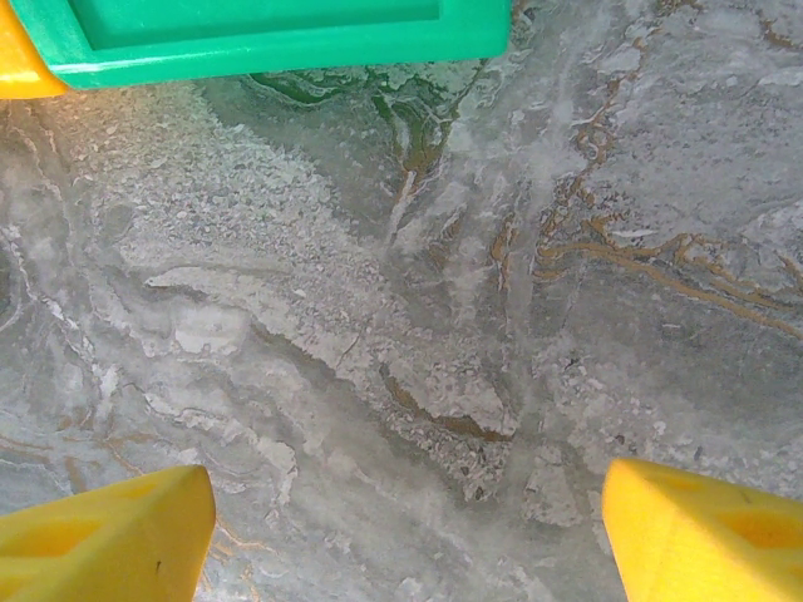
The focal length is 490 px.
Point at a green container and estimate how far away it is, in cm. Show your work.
Position in the image: (93, 43)
Edges: (35, 44), (506, 44)
Size in pixels = 506 - 35 = 471 px
Real size ≈ 11.9 cm
Depth = focal length * real size / size in pixels = 490 * 11.9 / 471 = 12.4 cm
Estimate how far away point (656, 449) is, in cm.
12.3
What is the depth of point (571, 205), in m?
0.134
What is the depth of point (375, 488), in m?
0.134
